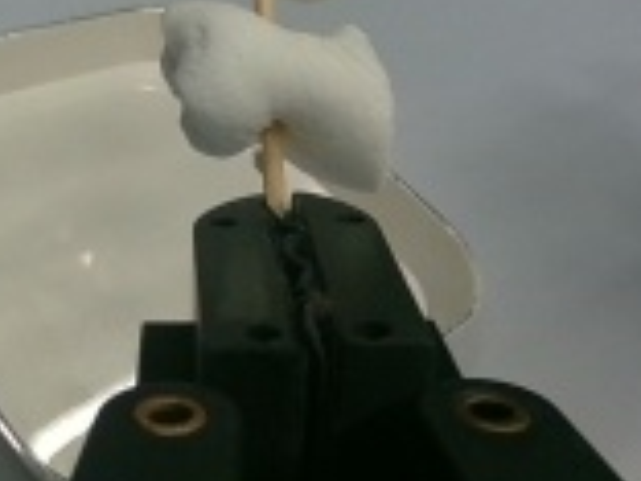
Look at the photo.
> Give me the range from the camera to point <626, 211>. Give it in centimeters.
35.4 centimetres.
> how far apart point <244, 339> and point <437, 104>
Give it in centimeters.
29.2 centimetres.
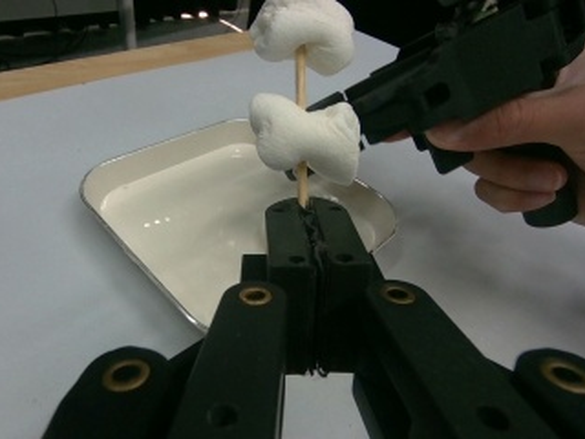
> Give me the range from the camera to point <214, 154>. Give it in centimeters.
29.2 centimetres.
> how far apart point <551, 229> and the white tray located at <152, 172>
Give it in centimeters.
28.9 centimetres.
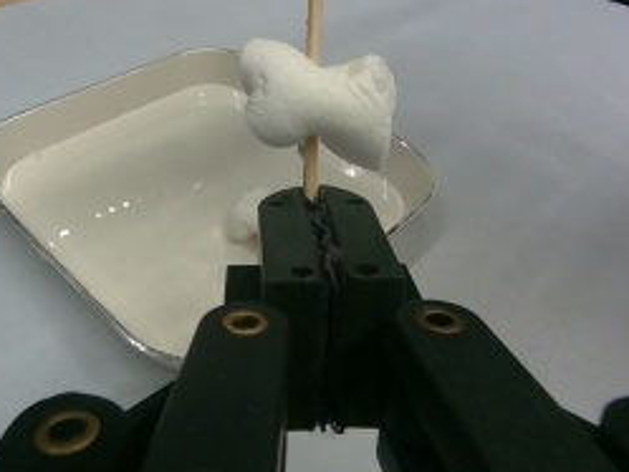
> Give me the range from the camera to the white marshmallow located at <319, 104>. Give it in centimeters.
11.2 centimetres.
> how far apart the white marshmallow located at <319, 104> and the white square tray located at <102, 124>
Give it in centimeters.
17.7 centimetres.
